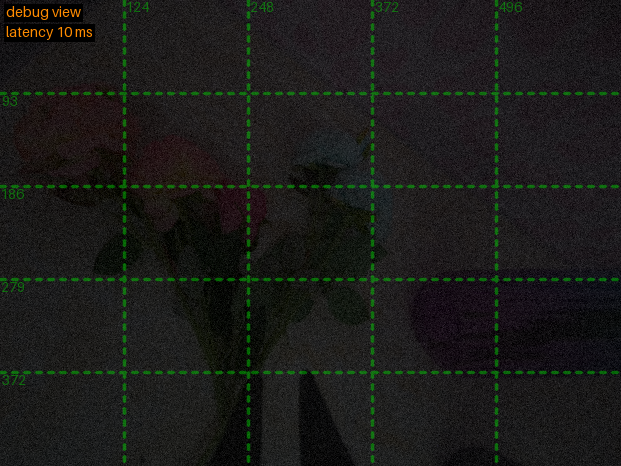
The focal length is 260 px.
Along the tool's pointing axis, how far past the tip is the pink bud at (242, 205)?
Approximately 14.9 cm.
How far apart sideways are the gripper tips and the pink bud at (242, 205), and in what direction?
Left: 2.8 cm.
